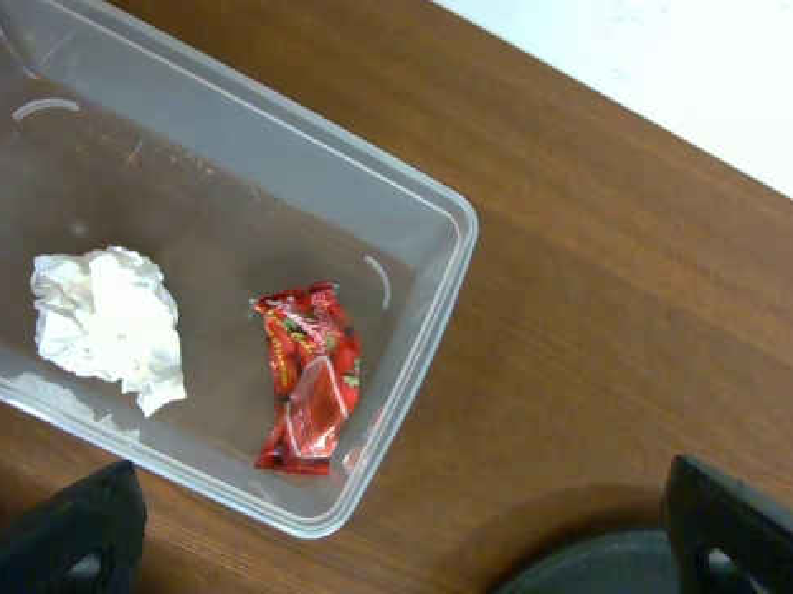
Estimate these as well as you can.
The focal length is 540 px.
the white tissue wad lateral offset from jaws: 16.7 cm left.
TCP advance needed to reach the white tissue wad: 18.6 cm.
